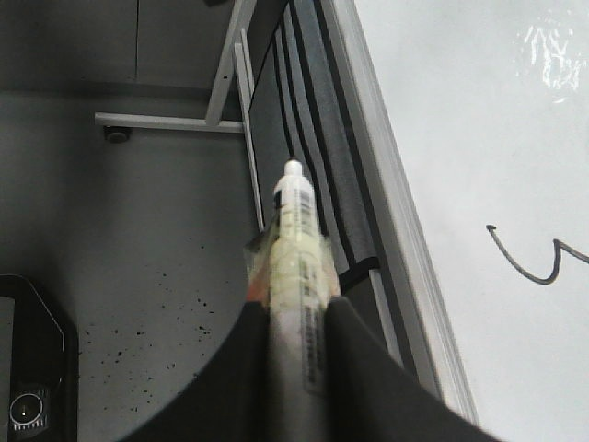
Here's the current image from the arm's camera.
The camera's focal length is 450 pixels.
Tell me how far it is between the spot at pixel (185, 386) and the spot at pixel (141, 40).
[a] 275.3cm
[b] 81.3cm
[c] 149.6cm
Answer: b
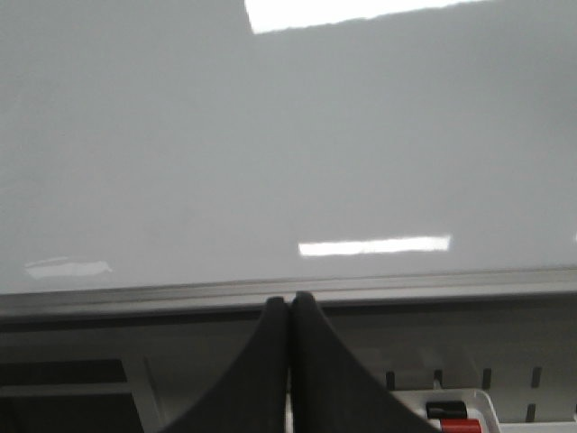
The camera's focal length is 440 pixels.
Tell me how far it is between the spot at pixel (380, 355) and the spot at pixel (478, 327).
[a] 8.5cm
[b] 5.2cm
Answer: a
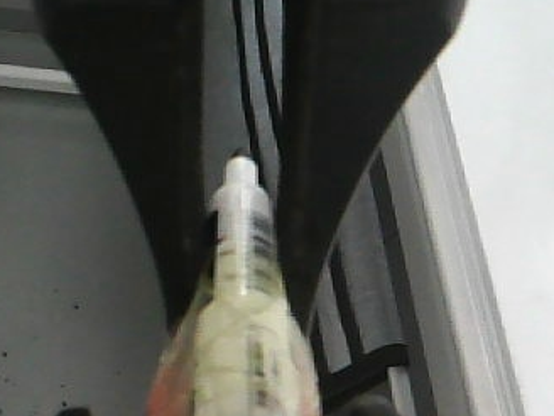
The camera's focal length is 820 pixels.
Tell me how far it is between the spot at pixel (404, 296) and the spot at pixel (26, 63).
[a] 200.3cm
[b] 401.4cm
[c] 804.6cm
[d] 99.9cm
Answer: d
